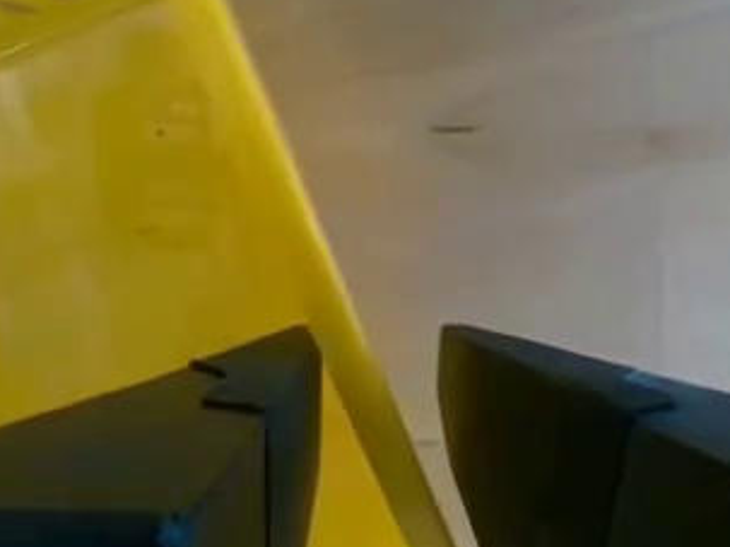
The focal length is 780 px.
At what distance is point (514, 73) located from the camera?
124 mm

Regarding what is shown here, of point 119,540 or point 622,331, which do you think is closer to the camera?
point 119,540

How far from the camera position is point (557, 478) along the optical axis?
0.248 ft

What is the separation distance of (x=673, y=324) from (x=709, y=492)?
0.093 metres

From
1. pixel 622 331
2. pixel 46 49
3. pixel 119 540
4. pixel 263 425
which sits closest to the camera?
pixel 119 540

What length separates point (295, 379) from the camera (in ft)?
0.255

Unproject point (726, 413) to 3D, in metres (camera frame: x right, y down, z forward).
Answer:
(0.029, 0.011, 0.065)

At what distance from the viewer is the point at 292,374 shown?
7.9 cm

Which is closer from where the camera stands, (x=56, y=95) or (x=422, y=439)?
(x=56, y=95)

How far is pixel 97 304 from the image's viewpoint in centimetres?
13.6

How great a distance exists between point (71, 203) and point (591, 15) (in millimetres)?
90

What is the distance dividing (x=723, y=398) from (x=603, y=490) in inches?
0.56

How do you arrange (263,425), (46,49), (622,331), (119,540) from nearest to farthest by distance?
(119,540)
(263,425)
(46,49)
(622,331)

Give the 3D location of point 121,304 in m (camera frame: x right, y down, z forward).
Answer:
(-0.043, 0.006, 0.136)

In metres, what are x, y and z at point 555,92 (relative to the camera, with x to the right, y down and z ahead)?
(0.030, -0.029, 0.125)

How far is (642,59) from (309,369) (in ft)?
0.248

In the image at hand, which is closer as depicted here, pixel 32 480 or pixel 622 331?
pixel 32 480

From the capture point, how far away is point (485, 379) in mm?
92

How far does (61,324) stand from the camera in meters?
0.137

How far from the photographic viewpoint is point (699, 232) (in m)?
0.135

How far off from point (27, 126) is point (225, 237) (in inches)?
1.48

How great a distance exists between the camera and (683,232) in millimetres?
135
